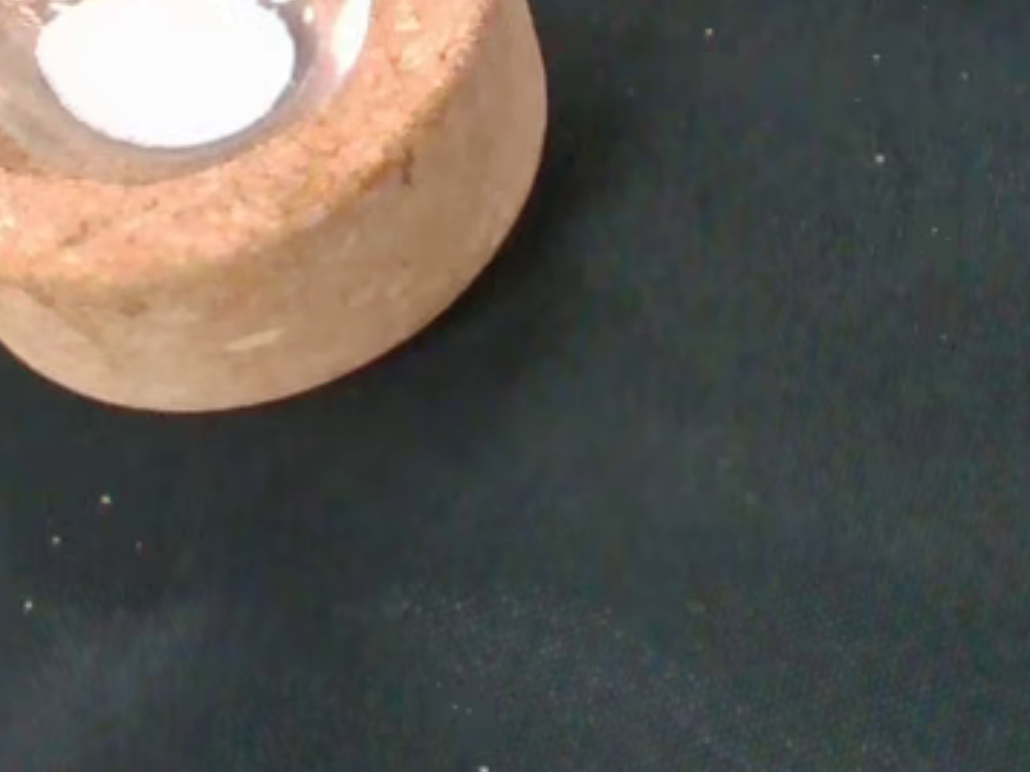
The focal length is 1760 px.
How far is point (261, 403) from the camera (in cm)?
20.2
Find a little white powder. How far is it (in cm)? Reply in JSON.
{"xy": [166, 65], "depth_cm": 18.7}
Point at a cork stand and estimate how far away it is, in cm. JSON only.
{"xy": [244, 281], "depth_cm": 18.3}
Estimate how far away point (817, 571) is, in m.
0.177
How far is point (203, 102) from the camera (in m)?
0.187
